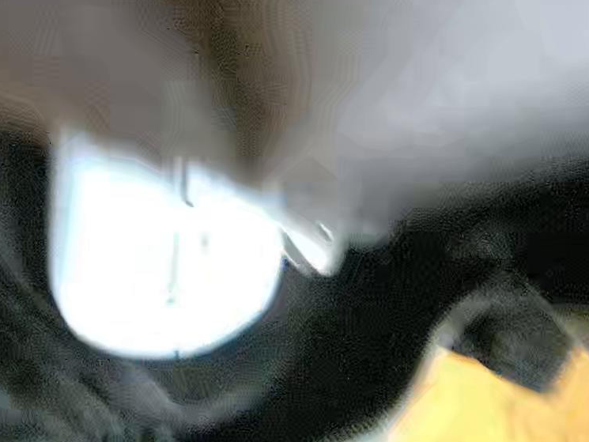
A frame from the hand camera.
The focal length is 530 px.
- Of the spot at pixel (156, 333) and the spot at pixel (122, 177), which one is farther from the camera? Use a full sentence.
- Seen from the camera, of the spot at pixel (122, 177) and the spot at pixel (156, 333) the further one is the spot at pixel (156, 333).
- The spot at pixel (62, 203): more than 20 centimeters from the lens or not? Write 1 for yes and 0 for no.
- 0
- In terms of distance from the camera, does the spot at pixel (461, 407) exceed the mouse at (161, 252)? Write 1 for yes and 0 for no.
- 1
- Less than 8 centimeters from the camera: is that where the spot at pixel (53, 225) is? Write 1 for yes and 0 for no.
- 0
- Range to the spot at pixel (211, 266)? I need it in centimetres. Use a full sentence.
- Measured from the camera, the spot at pixel (211, 266) is 13.1 centimeters away.
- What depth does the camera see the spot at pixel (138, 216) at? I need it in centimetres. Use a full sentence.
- From where the picture was taken, the spot at pixel (138, 216) is about 11.6 centimeters away.
